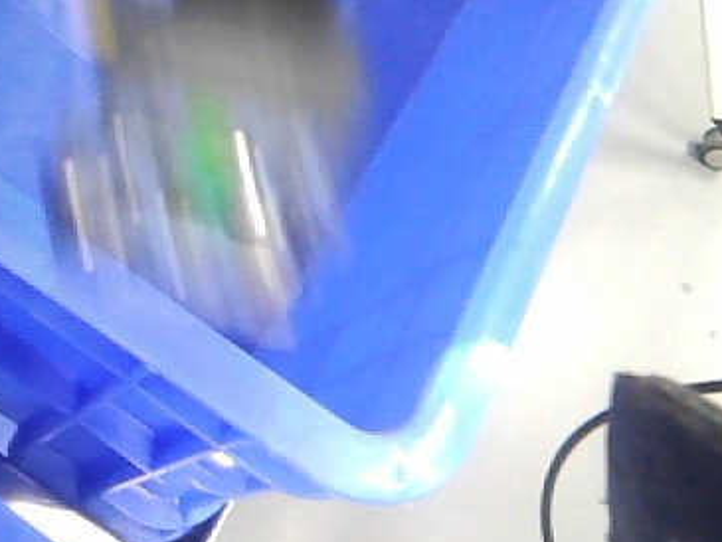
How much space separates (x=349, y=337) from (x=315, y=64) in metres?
0.180

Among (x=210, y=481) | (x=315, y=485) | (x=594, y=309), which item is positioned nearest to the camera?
(x=315, y=485)

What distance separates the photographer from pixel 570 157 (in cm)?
28.1

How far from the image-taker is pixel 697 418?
0.099m

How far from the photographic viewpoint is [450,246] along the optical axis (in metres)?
0.287

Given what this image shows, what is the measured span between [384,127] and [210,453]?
0.835 ft

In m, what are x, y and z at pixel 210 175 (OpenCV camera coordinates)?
(-0.021, -0.013, 0.135)

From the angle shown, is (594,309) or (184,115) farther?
(594,309)

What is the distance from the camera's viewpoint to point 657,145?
1.613m

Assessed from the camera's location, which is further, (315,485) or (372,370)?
(372,370)

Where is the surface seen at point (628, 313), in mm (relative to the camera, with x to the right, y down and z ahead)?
(382, 60, 1470)

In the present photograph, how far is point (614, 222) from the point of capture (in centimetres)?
151.7

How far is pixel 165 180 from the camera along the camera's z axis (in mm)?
133

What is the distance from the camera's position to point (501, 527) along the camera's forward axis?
49.80 inches

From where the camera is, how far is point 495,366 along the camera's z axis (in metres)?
0.244

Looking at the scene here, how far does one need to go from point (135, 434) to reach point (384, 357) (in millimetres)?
71

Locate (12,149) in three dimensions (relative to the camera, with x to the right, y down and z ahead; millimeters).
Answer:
(-136, -47, 368)

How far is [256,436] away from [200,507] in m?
0.116

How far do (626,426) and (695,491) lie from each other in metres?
0.012

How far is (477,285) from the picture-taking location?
0.822 ft

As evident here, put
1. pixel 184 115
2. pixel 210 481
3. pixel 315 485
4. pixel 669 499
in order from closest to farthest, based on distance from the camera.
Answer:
pixel 669 499
pixel 184 115
pixel 315 485
pixel 210 481

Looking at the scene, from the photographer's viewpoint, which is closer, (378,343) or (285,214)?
(285,214)
